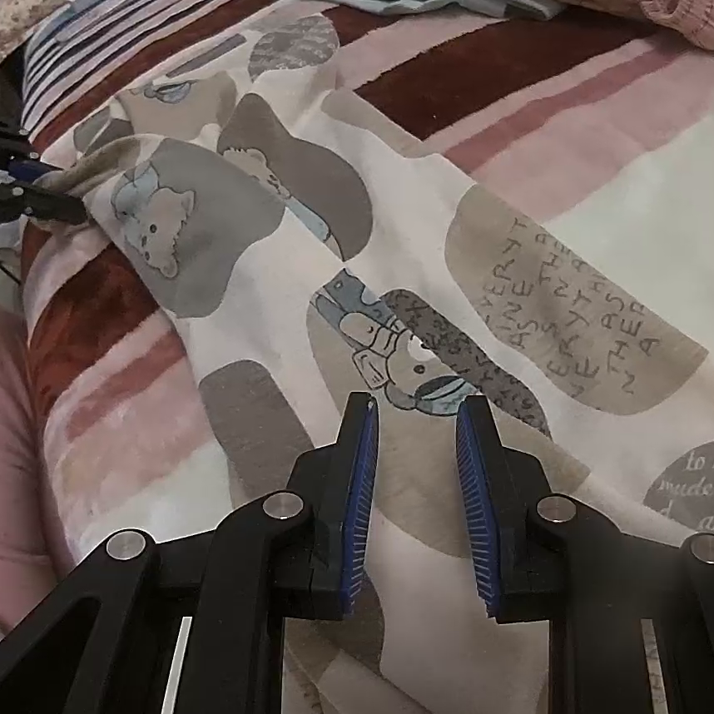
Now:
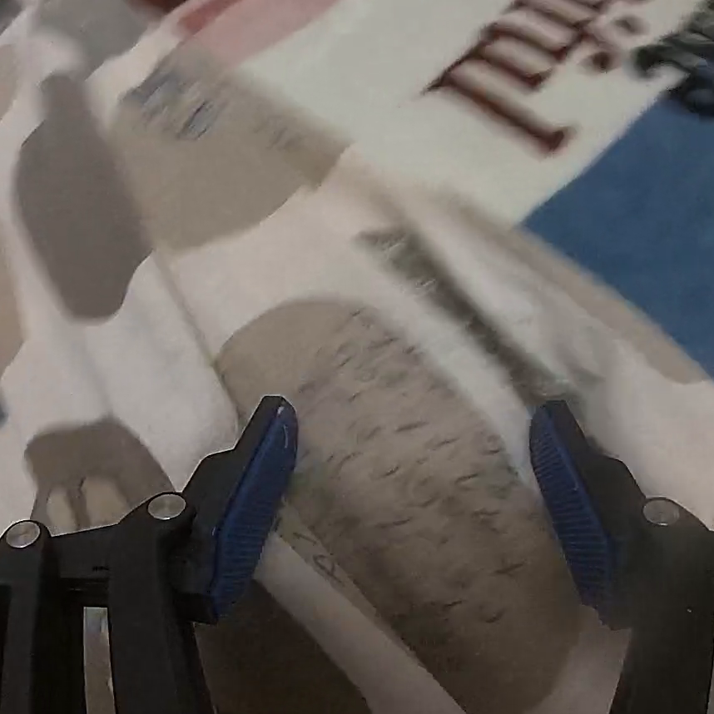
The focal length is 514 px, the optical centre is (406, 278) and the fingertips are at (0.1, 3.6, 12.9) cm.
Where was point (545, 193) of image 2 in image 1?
out of view
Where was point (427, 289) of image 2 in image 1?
out of view
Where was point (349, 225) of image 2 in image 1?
out of view
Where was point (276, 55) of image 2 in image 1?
[582, 219]
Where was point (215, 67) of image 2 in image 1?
[519, 222]
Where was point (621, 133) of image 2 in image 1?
out of view
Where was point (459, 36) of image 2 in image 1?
out of view
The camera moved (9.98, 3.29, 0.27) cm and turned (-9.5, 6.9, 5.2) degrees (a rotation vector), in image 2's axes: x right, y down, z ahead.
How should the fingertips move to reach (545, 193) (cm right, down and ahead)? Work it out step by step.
Same point in image 1: out of view, so can't triangulate
Estimated depth ≈ 15.5 cm
Right of the camera ≈ 4.3 cm
Down from the camera ≈ -2.7 cm
From the fingertips = (right, down, depth) - fingertips = (4.3, -2.7, 15.5) - (0.1, 3.6, 12.9) = (4.2, -6.3, 2.6) cm
Is that point where the fingertips would close? no
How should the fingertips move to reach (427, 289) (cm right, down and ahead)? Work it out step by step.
Same point in image 1: out of view, so can't triangulate
Estimated depth ≈ 13.7 cm
Right of the camera = (x - centre x) * depth / focal length = (427 - 406) * 13.7 / 514 = 0.6 cm
Down from the camera = (y - centre y) * depth / focal length = (289 - 278) * 13.7 / 514 = 0.3 cm
From the fingertips = (right, down, depth) - fingertips = (0.6, 0.3, 13.7) - (0.1, 3.6, 12.9) = (0.5, -3.3, 0.8) cm
Is that point where the fingertips would close? no
